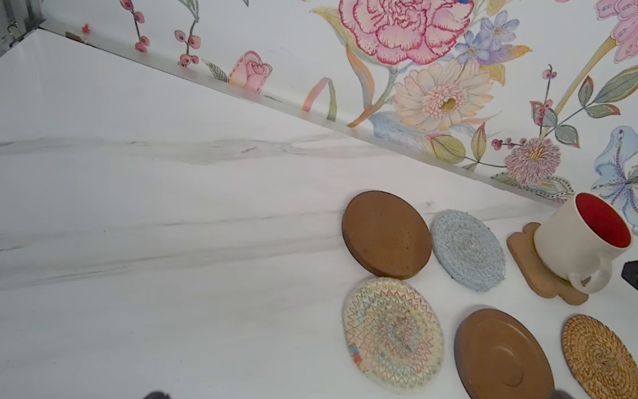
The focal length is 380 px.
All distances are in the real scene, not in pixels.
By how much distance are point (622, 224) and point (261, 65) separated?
50.4 centimetres

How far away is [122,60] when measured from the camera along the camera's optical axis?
48.9 cm

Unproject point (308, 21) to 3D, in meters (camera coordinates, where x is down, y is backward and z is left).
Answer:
(-0.207, -0.477, 0.011)

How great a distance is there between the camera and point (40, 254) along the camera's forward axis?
0.326 meters

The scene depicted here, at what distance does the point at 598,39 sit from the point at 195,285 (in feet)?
1.760

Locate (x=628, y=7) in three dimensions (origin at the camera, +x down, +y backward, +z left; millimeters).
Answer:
(-214, -417, -370)

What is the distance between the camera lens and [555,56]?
0.468 metres

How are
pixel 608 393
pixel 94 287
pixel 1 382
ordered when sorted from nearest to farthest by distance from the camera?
pixel 1 382 → pixel 94 287 → pixel 608 393

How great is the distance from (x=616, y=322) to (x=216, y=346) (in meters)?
0.489

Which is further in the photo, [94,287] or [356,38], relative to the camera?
[356,38]

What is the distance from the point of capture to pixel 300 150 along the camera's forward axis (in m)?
0.483

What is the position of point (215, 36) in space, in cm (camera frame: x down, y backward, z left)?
(-19.6, -50.8, 13.0)

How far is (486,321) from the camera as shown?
0.389 metres

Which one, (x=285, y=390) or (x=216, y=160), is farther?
(x=216, y=160)

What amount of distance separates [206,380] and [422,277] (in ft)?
0.772

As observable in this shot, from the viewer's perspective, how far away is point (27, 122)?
397 mm

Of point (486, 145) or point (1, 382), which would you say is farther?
point (486, 145)

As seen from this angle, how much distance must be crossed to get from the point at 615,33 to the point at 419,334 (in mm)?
424

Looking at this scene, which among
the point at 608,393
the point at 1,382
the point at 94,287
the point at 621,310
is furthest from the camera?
the point at 621,310

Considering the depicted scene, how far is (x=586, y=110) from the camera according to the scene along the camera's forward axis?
512 mm

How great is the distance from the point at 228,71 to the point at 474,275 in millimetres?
406

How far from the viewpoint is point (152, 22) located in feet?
1.664

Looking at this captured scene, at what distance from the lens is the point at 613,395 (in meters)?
0.381
